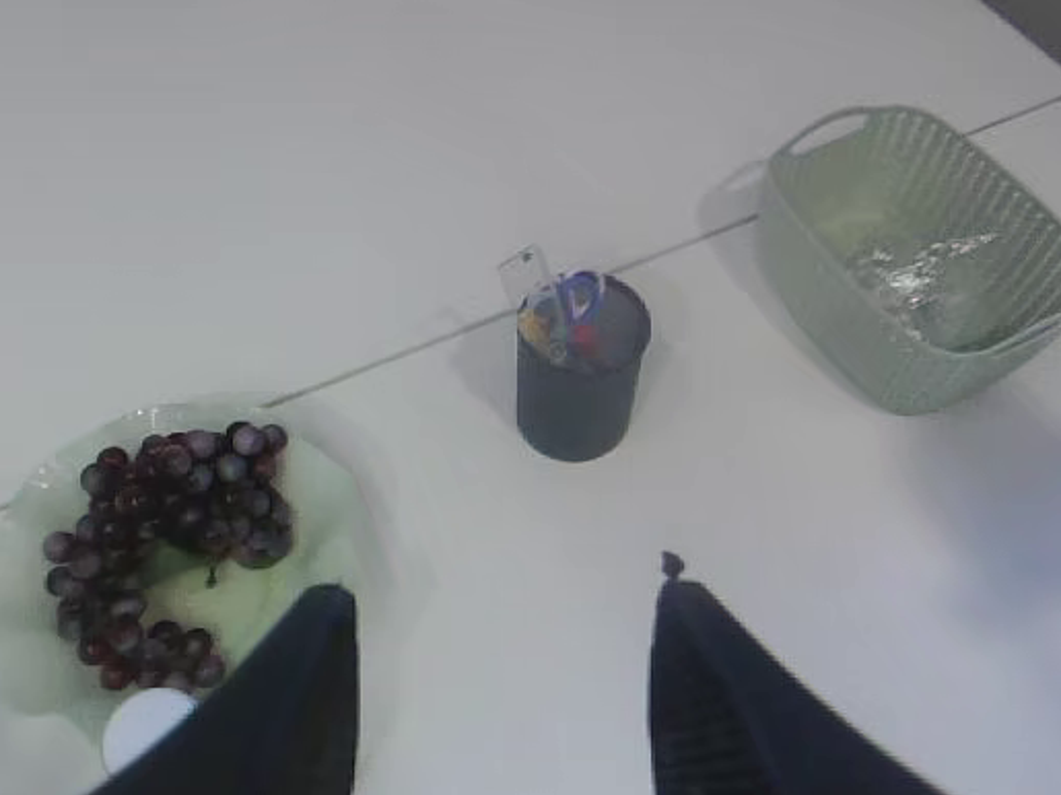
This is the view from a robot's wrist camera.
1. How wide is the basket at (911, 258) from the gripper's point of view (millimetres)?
175
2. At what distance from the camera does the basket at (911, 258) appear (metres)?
0.735
